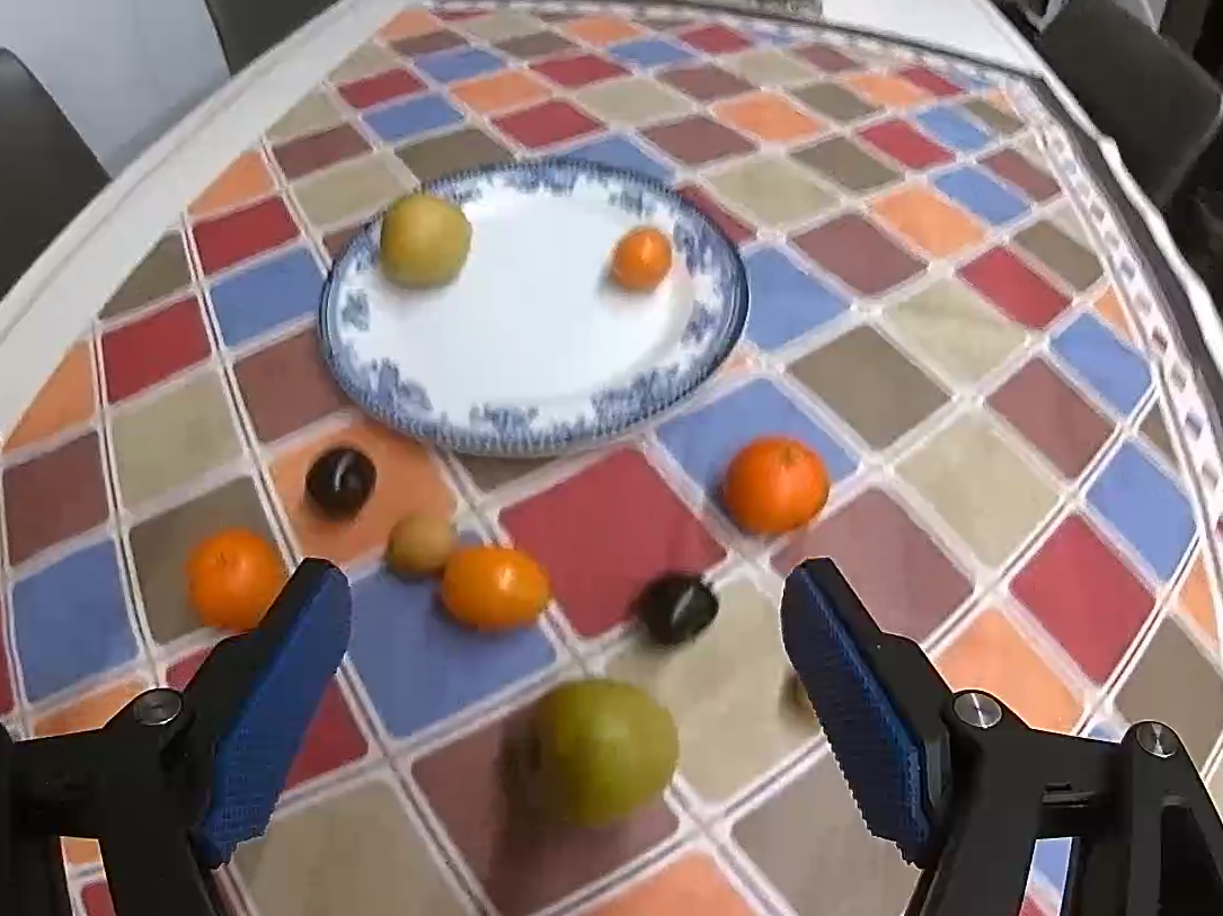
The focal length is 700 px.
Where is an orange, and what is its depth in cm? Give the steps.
Location: (778, 482)
Opposite edges: (734, 519), (814, 452)
Apparent span = sqrt((814 - 734)^2 + (519 - 452)^2) = 104 px
Actual span ≈ 4.0 cm
Depth = focal length * actual span / apparent span = 700 * 4.0 / 104 = 26.9 cm
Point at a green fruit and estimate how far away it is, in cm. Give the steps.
Location: (427, 238)
Opposite edges: (412, 288), (435, 197)
Apparent span = sqrt((435 - 412)^2 + (288 - 197)^2) = 94 px
Actual span ≈ 4.8 cm
Depth = focal length * actual span / apparent span = 700 * 4.8 / 94 = 35.7 cm
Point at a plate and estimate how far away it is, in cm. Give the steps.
Location: (528, 355)
Opposite edges: (319, 338), (747, 279)
Apparent span = sqrt((747 - 319)^2 + (338 - 279)^2) = 432 px
Actual span ≈ 21.5 cm
Depth = focal length * actual span / apparent span = 700 * 21.5 / 432 = 34.8 cm
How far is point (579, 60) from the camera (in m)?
0.57
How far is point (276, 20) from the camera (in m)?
0.80
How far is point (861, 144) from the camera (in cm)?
46.9
